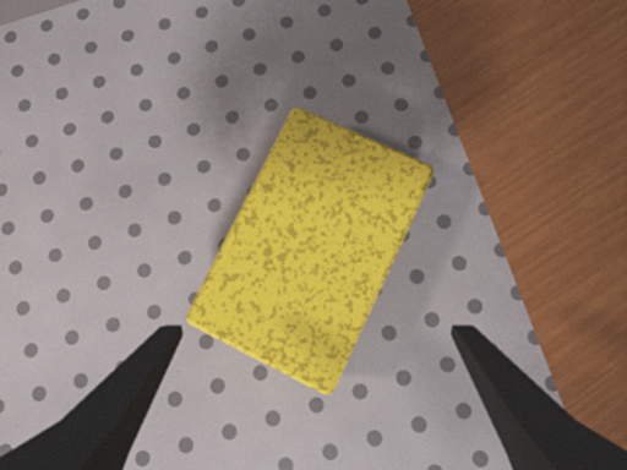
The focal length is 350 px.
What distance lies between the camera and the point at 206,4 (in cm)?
20.3

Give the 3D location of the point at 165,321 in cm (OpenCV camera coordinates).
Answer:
(-7.6, 4.4, 18.1)

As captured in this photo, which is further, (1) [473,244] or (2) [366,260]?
(1) [473,244]

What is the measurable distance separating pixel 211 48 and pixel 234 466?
221 millimetres

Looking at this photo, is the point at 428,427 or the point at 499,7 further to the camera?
the point at 499,7

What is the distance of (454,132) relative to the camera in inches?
7.34

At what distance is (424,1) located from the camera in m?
0.197

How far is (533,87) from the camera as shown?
0.188 meters

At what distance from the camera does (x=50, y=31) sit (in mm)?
206

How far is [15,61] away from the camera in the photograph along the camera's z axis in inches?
8.04

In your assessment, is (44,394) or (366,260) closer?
(366,260)

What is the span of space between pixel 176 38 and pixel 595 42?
230 millimetres

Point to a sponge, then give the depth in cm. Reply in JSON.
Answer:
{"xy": [311, 249], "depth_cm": 14.8}

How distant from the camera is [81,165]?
0.637 feet

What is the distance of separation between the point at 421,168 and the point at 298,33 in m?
0.112

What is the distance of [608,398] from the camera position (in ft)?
0.548

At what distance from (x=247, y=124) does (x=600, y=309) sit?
0.202m

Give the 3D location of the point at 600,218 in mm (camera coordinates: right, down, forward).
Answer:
(145, -8, 178)
